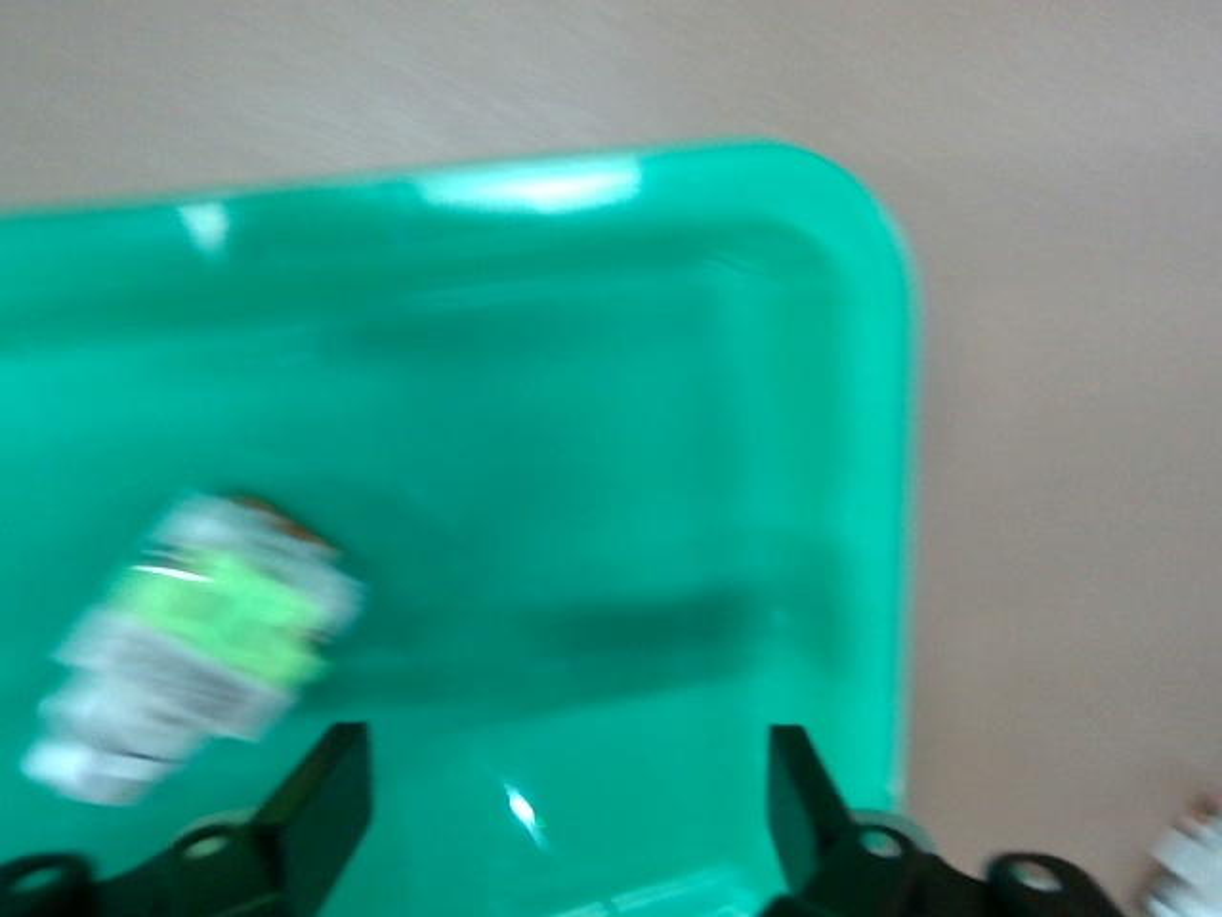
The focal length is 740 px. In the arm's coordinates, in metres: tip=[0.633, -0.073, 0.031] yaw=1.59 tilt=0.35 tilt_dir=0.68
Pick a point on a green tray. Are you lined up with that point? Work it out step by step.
Green tray: at (587, 400)
Going straight down, the gripper lands at: (546, 649)
Offset right in the image ≈ 0.013 m
Offset up in the image ≈ 0.068 m
Image right, in the arm's axes = (cos(yaw), sin(yaw)) = (cos(1.59), sin(1.59)) = (-0.019, 1.000)
Image up, in the arm's axes = (-sin(yaw), cos(yaw)) = (-1.000, -0.019)
Move = offset right × image right + offset up × image up = 0.013 × (-0.019, 1.000) + 0.068 × (-1.000, -0.019) = (-0.068, 0.012) m
Target = tip + move = (0.633, -0.073) + (-0.068, 0.012) = (0.565, -0.061) m
Length of the move = √((-0.068)² + 0.012²) = 0.069 m
Lined up (within 0.02 m)? 0.069 ≥ 0.02, so no
